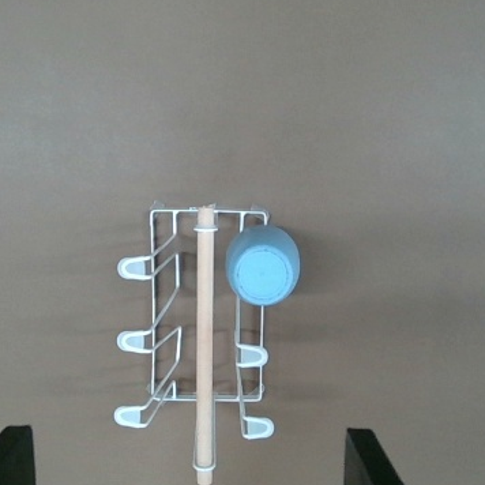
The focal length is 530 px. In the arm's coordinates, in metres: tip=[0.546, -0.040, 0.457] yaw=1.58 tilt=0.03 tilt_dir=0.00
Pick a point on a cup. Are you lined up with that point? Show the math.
Cup: at (264, 266)
Where the gripper would land: (210, 295)
Offset right in the image ~ 0.047 m
Offset up in the image ~ 0.022 m
Image right, in the arm's axes = (cos(yaw), sin(yaw)) = (cos(1.58), sin(1.58)) = (-0.009, 1.000)
Image up, in the arm's axes = (-sin(yaw), cos(yaw)) = (-1.000, -0.009)
Move = offset right * image right + offset up * image up = 0.047 * (-0.009, 1.000) + 0.022 * (-1.000, -0.009) = (-0.022, 0.047) m
Target = tip + move = (0.546, -0.040) + (-0.022, 0.047) = (0.524, 0.007) m
Length of the move = sqrt((-0.022)**2 + 0.047**2) = 0.052 m
Lined up (within 0.02 m)? 0.052 >= 0.02, so no
